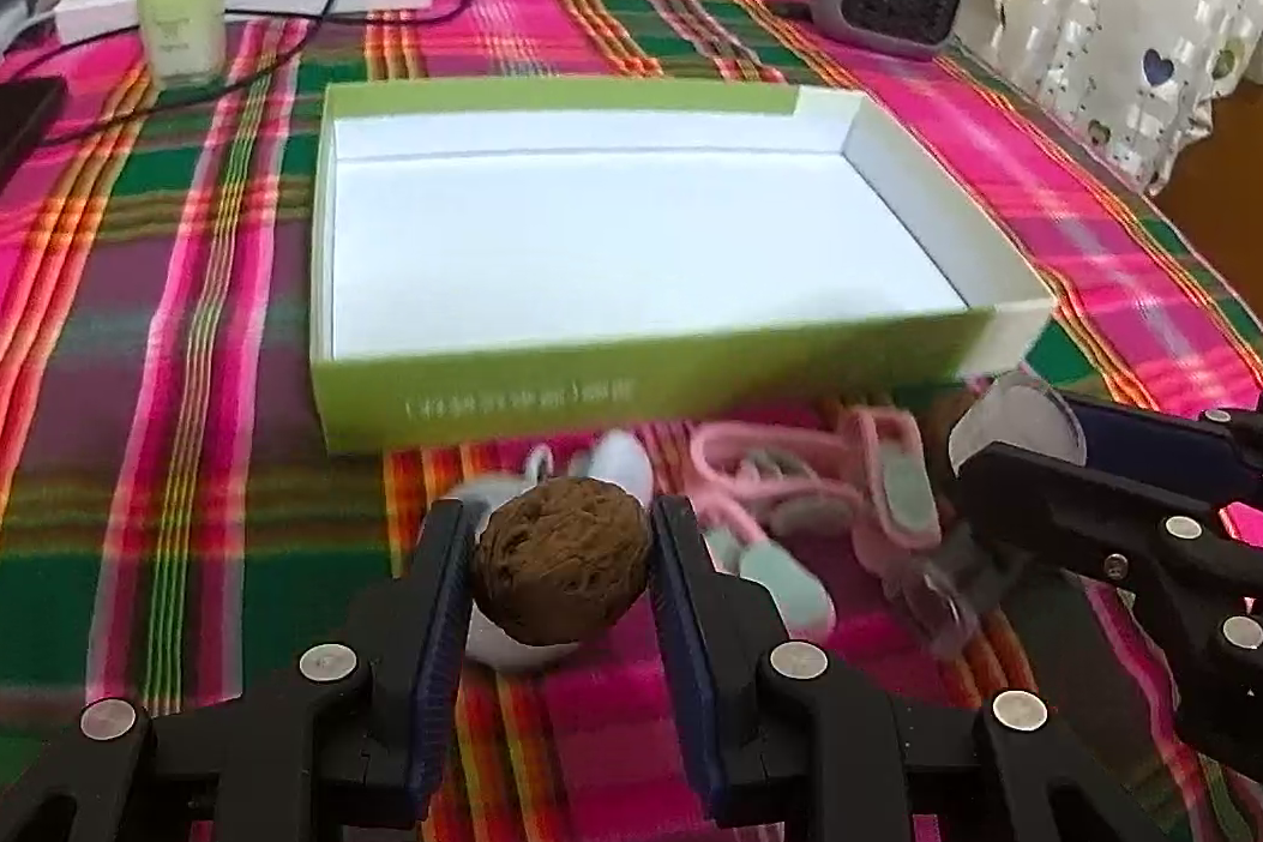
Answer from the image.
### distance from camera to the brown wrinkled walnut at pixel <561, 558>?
102 mm.

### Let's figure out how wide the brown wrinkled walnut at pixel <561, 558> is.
25 mm.

